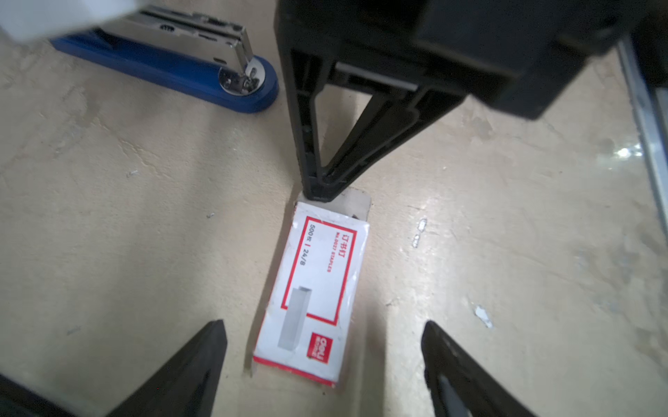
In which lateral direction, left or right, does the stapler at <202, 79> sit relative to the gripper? Left.
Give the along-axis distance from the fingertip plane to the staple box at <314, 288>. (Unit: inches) About 0.8 inches.
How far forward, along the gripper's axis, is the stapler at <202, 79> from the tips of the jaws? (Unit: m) About 0.099 meters.
